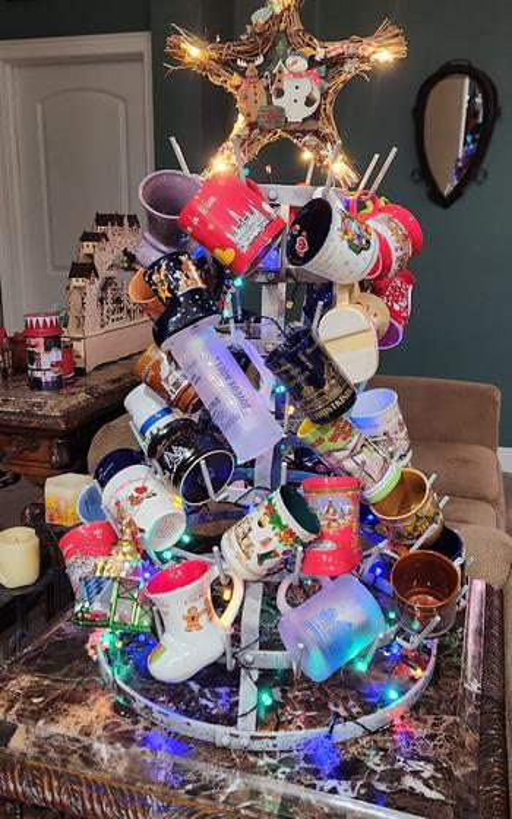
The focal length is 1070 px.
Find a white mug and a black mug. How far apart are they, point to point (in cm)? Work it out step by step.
White mug: at (187, 620), depth ≈ 111.1 cm
Black mug: at (312, 376), depth ≈ 109.3 cm
Gap in the image plane ≈ 28.3 cm
Depth gap = 111.1 - 109.3 = 1.8 cm
Total distance = √(gap in the image plane² + depth gap²) = √(28.3² + 1.8²) = 28.4 cm
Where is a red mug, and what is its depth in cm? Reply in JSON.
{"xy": [231, 221], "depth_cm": 109.9}
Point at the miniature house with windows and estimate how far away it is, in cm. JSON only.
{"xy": [106, 293], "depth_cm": 211.8}
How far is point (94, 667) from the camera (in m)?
1.18
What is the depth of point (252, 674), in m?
1.15
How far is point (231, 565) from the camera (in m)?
1.14
